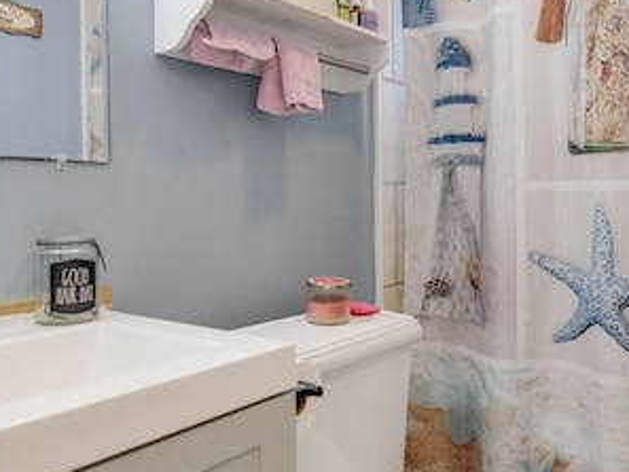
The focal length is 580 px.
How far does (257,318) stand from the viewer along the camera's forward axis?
1.31 metres

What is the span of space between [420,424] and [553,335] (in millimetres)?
444

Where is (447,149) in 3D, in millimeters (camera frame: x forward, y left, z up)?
(1449, -345, 224)

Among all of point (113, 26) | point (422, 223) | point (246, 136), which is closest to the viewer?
point (113, 26)

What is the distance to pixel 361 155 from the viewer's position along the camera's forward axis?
1.56 m

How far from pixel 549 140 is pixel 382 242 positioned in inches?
21.2

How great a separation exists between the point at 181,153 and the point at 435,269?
0.70 meters

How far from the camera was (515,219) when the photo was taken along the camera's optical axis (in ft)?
4.42

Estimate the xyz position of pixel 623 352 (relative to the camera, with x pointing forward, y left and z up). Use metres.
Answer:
(1.20, -0.67, -0.25)

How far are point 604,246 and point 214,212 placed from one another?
84cm

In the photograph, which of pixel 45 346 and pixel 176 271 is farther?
pixel 176 271

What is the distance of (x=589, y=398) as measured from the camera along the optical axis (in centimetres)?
126

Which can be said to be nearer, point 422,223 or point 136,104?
point 136,104

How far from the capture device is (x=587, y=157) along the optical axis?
1233 mm

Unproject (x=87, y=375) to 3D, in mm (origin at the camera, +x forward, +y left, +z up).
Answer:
(883, 313, -194)

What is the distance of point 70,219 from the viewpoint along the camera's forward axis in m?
1.00

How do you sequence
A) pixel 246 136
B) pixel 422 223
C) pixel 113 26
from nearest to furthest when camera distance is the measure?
pixel 113 26
pixel 246 136
pixel 422 223

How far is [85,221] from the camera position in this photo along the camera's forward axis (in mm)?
1018

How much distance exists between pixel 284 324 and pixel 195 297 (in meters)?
0.19

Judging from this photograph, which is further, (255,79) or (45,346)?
(255,79)

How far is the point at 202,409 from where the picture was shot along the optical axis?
0.65m

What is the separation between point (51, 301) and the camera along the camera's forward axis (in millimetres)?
918

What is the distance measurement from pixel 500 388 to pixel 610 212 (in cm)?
49
